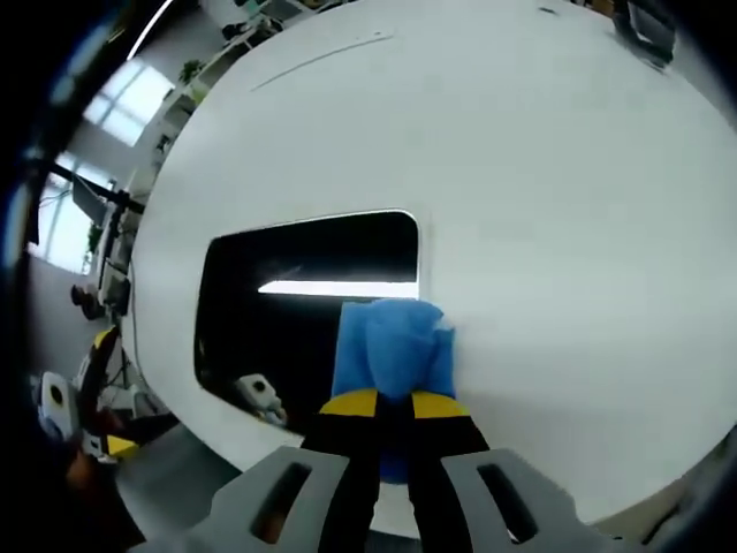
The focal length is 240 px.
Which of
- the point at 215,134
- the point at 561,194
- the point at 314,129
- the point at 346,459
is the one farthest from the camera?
the point at 215,134

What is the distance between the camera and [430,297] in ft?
0.46

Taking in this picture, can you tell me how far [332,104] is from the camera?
0.694ft

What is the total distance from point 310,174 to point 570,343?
0.23 metres

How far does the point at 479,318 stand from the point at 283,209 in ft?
0.58

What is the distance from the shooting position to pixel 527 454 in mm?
100

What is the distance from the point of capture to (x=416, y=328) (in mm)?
103

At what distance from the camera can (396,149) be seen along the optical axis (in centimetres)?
17.0

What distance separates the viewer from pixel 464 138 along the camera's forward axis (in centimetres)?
15.4

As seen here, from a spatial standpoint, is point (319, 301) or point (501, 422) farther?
point (319, 301)

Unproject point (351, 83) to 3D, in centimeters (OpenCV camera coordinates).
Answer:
(-3.6, -23.2, 21.3)

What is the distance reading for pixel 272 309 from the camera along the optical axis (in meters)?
0.17

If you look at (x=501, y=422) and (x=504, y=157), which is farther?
(x=504, y=157)

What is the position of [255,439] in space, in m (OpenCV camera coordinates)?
(-0.113, 0.139, 0.158)

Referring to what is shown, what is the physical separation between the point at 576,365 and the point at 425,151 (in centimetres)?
17.9

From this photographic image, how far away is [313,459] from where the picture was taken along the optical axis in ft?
0.18

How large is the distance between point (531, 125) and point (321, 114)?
0.679ft

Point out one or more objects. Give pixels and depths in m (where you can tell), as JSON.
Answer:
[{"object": "white table", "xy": [553, 209], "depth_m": 0.125}, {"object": "cloth", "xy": [393, 347], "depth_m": 0.100}, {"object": "mirror", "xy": [301, 298]}]
